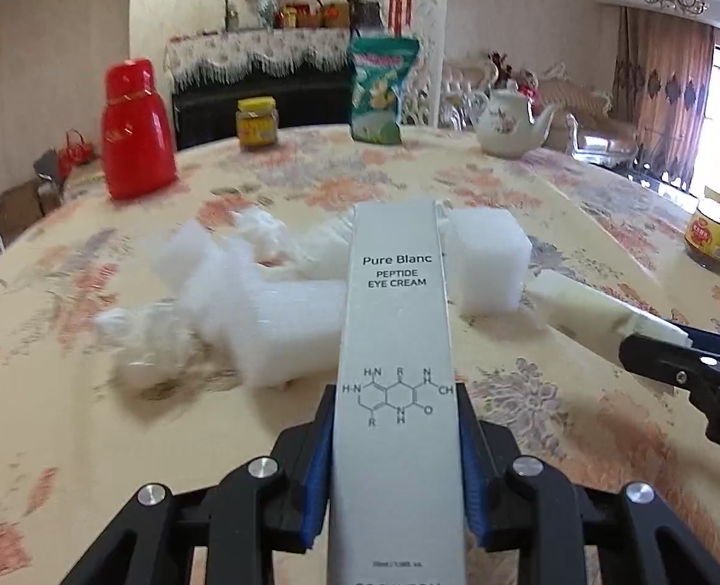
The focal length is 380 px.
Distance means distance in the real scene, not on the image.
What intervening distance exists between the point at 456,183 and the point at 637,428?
0.46 metres

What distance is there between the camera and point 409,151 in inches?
28.33

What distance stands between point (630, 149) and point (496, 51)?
2.34 meters

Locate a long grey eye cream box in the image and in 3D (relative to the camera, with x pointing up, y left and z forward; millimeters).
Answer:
[394,366], at (-22, -10, 110)

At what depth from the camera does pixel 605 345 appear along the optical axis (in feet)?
0.51

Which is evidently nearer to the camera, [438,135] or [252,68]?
[438,135]

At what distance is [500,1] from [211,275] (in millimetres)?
4308

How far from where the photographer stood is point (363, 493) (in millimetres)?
87

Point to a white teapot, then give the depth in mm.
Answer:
[512,129], 675 mm

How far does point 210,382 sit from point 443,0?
2.52 m

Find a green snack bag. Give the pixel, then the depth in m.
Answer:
[379,89], 0.709 m

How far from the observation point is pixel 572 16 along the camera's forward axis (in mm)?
3324

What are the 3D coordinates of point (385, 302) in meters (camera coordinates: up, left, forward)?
(-0.003, -0.009, 0.125)

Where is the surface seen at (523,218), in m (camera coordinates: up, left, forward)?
(0.099, -0.211, 0.457)

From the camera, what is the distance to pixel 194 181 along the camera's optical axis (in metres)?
0.60

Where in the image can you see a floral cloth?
(552,410)

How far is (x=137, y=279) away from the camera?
0.34 metres

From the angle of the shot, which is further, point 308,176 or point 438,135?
point 438,135

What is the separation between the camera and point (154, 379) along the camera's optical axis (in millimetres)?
212

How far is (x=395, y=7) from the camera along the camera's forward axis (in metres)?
2.15

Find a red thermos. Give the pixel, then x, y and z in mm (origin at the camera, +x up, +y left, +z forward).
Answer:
[137,132], at (261, 371, 506)
